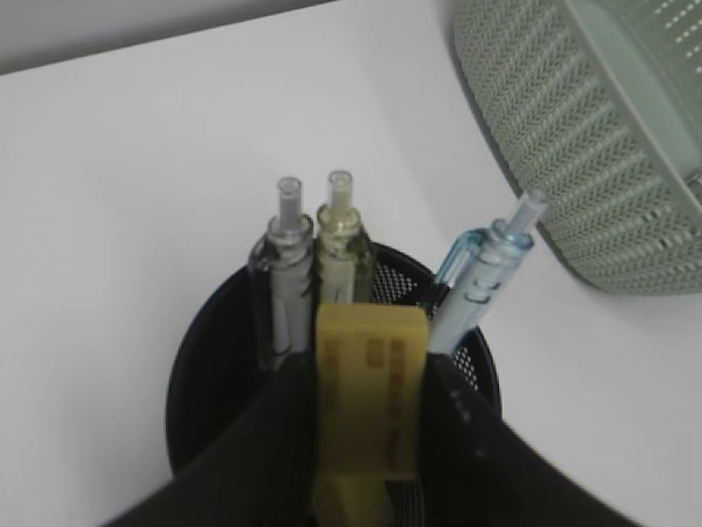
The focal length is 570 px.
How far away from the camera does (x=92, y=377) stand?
215mm

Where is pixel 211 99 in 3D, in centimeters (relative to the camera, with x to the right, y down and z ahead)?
(-6.4, -7.5, 26.1)

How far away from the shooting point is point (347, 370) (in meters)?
0.108

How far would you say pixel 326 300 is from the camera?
15.2 cm

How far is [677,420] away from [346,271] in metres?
0.217

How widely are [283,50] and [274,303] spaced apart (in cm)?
17.4

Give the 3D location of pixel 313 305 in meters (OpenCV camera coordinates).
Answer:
(-0.010, 0.011, 0.154)

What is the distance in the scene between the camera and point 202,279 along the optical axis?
0.775 ft

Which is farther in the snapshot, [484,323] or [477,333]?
[484,323]

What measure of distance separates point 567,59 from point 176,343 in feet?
0.617

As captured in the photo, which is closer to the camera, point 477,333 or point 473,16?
point 477,333

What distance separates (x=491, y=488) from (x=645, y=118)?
0.318 metres

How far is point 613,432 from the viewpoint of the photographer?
0.267 meters

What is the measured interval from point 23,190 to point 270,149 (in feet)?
0.332

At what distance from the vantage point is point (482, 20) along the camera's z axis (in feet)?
0.868

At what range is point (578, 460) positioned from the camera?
259 mm

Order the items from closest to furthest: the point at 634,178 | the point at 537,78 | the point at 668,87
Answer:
the point at 634,178 → the point at 537,78 → the point at 668,87

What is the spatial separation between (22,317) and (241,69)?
5.63 inches

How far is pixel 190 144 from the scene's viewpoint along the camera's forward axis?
0.826 feet

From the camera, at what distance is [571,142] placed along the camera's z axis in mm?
235

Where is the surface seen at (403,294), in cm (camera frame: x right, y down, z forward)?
(1.5, 0.9, 16.9)

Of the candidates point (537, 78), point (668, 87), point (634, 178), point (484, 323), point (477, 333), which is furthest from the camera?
point (668, 87)

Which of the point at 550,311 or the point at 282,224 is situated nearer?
the point at 282,224
